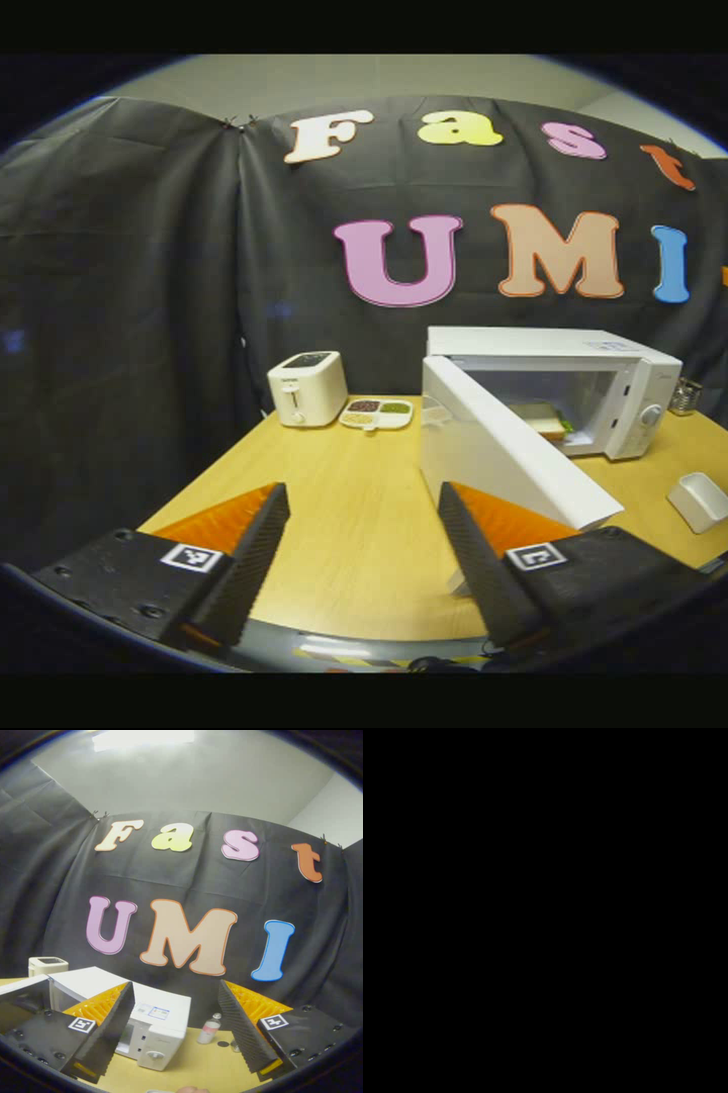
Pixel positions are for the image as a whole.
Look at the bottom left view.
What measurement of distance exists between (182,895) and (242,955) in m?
0.390

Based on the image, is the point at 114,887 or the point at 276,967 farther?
the point at 114,887

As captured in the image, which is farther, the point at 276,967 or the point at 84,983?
the point at 276,967

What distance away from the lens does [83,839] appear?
88.8cm

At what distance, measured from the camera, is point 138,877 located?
2.477 ft

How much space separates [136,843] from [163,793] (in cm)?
116.6

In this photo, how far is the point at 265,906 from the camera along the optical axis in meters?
0.653

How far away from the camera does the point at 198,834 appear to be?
78.1 centimetres

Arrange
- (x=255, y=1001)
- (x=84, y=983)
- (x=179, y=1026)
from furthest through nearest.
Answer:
1. (x=84, y=983)
2. (x=179, y=1026)
3. (x=255, y=1001)

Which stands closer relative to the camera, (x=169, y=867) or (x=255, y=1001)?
(x=255, y=1001)

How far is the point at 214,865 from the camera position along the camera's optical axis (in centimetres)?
72.9

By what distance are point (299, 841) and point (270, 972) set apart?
0.845 metres

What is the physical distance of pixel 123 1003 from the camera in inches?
4.11

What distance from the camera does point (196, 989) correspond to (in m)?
0.610

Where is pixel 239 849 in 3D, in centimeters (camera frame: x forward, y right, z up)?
(73.3, 29.5, 35.8)

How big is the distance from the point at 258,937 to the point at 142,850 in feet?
2.461

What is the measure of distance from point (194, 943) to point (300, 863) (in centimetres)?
72.4

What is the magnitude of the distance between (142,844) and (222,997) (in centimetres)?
88.9

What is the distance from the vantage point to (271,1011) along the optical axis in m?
0.077

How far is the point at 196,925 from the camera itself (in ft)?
2.201

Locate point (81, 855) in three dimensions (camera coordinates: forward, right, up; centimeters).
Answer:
(84.1, -63.6, 41.1)

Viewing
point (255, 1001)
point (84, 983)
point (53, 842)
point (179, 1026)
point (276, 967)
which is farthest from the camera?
point (53, 842)

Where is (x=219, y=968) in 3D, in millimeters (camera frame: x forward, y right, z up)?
(617, 159, -266)
